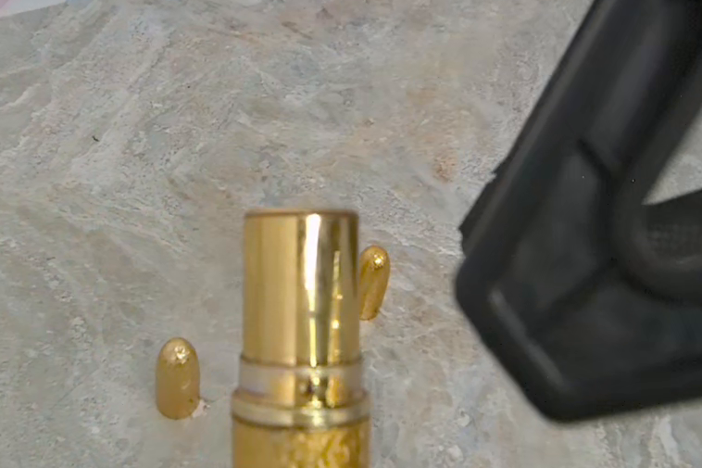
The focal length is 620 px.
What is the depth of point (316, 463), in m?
0.078
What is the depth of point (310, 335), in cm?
7.9
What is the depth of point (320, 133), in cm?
42.0
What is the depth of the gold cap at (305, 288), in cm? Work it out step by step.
Actual size ≈ 1.5 cm
Edges: (244, 287), (357, 289)
Apparent size = √((357 − 244)² + (289 − 287)²) = 113 px
Depth = focal length × actual size ÷ apparent size = 620 × 1.5 ÷ 113 = 8.2 cm
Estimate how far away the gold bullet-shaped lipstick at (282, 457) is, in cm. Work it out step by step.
Actual size ≈ 1.7 cm
Edges: (233, 457), (368, 457)
Apparent size = 368 − 233 = 135 px
Depth = focal length × actual size ÷ apparent size = 620 × 1.7 ÷ 135 = 7.8 cm
